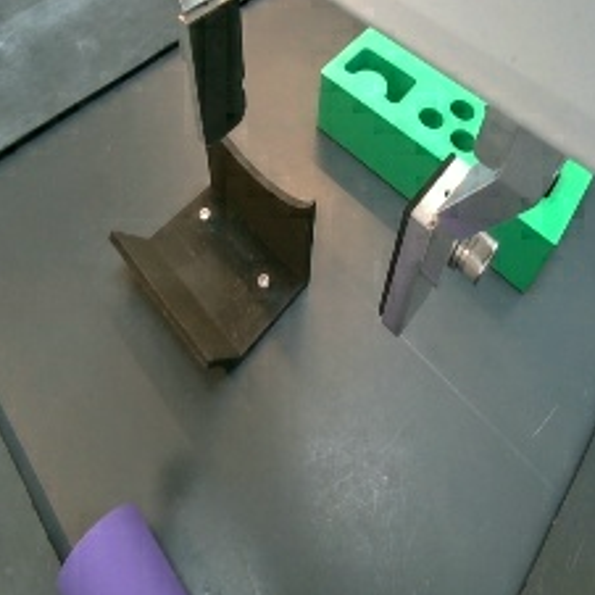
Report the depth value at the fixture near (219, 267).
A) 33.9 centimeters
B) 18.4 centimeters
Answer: A
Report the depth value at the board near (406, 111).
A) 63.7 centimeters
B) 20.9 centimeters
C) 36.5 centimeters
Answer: C
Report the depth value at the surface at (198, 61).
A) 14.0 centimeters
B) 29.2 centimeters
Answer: A
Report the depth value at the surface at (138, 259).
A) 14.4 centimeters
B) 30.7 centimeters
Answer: B
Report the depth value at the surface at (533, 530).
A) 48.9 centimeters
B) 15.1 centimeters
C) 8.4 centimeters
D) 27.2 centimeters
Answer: D
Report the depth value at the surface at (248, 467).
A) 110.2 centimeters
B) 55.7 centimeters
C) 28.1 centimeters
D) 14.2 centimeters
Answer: C
